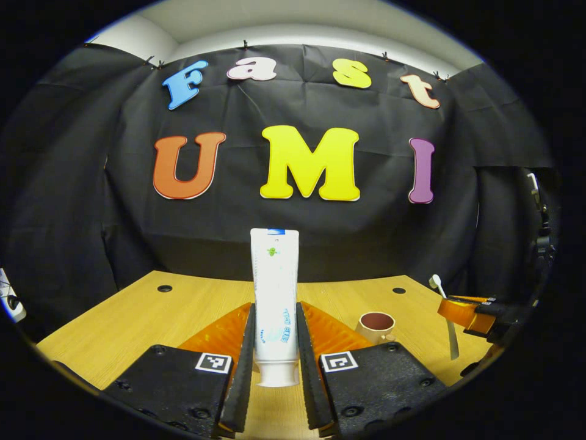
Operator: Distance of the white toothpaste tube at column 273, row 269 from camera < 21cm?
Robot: yes
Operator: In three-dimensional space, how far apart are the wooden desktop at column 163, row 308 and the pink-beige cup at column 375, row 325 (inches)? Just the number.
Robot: 20.0
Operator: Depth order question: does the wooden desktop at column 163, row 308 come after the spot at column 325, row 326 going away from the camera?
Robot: yes
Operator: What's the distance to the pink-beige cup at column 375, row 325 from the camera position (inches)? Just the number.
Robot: 12.1
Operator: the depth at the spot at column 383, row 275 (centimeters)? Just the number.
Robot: 68.4
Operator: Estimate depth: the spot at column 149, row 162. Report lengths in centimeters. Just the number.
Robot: 54.9
